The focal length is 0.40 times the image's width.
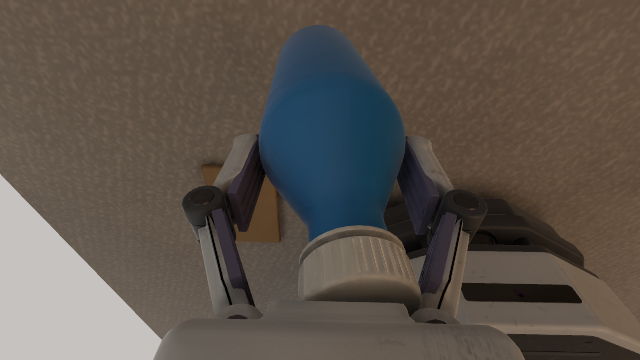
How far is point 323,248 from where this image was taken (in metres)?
0.069

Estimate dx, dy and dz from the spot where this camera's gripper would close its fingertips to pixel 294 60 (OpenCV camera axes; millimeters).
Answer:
(-20, -57, 10)

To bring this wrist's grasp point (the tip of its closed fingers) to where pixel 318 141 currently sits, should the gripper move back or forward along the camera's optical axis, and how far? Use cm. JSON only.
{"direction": "back", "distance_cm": 4.0}

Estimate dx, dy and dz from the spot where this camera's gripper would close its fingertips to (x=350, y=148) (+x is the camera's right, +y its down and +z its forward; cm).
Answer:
(0.5, -0.3, -4.2)

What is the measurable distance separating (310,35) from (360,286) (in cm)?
17.4

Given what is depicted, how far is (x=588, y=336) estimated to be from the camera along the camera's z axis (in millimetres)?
307

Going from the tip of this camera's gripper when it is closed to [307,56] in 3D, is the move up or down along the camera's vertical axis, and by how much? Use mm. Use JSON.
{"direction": "up", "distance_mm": 57}

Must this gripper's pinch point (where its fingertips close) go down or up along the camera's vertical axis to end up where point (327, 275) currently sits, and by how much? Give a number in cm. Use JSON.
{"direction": "down", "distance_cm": 3.0}

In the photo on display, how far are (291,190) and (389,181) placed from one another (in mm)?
37

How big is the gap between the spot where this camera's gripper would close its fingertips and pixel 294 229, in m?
0.470

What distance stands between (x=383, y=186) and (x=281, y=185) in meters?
0.040

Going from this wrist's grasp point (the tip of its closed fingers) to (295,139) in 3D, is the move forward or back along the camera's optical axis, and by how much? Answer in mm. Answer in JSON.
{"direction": "back", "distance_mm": 35}

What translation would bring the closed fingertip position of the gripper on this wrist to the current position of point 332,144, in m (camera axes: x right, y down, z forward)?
(-0.001, -0.005, -0.042)

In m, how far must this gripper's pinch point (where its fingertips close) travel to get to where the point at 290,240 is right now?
0.503

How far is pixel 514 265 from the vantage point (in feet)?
1.179

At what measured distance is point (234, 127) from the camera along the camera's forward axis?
0.429 m

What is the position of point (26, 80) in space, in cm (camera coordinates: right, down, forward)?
(-42.5, -14.4, 38.7)

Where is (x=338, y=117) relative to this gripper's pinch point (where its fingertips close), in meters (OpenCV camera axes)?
(0.001, -0.015, -0.037)

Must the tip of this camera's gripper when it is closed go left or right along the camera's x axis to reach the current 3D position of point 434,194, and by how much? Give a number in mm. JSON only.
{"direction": "right", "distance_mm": 38}

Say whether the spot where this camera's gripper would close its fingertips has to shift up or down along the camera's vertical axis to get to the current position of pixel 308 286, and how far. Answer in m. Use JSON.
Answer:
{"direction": "down", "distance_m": 0.034}
